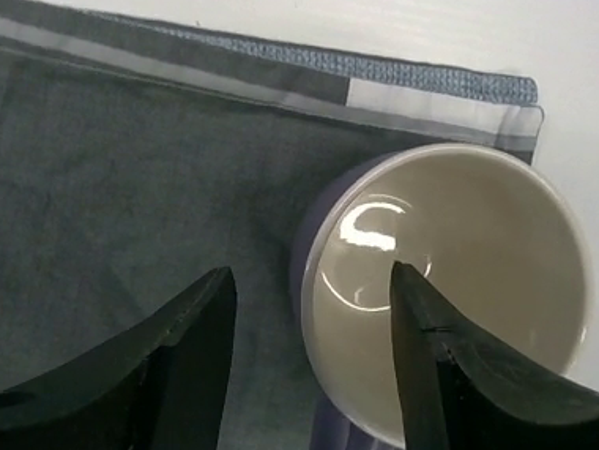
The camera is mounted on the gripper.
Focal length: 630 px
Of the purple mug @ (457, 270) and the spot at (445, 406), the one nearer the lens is the spot at (445, 406).
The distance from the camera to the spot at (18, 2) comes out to 9.6 inches.
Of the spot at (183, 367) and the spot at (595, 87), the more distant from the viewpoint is the spot at (595, 87).
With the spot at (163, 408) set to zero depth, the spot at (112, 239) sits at 6.7 inches.
